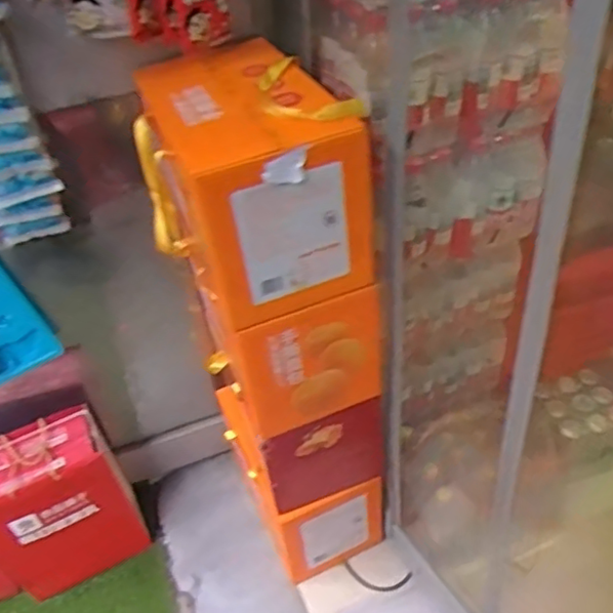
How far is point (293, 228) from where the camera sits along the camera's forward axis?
87.9cm

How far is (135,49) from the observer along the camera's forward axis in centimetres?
102.7

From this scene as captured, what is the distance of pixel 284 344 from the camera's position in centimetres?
100.8

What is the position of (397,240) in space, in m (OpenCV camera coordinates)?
(0.142, -0.103, 1.005)

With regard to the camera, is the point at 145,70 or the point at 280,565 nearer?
the point at 145,70

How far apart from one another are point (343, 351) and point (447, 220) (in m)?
0.31

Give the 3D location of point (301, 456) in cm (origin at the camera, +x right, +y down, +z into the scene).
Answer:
(-0.9, 29.0, 124.2)

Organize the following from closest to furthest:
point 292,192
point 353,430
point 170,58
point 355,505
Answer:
point 292,192 < point 170,58 < point 353,430 < point 355,505

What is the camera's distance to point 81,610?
5.444 feet

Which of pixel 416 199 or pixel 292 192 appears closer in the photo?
pixel 292 192

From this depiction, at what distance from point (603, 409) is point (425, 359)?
1.805 feet

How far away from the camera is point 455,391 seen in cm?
155.9

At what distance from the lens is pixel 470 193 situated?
116.1 centimetres

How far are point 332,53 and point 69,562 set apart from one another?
137.7cm

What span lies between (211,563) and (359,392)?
754 mm

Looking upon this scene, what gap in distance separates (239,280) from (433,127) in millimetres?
418

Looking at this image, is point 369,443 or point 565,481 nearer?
point 369,443

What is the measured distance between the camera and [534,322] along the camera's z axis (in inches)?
27.45

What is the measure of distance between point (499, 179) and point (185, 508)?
1.23 metres

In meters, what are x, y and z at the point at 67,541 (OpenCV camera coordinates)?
(-0.582, 0.572, 1.566)

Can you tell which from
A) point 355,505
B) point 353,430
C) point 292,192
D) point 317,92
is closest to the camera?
point 292,192

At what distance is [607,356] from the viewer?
1.59 metres

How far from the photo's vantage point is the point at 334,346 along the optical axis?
1.09 meters
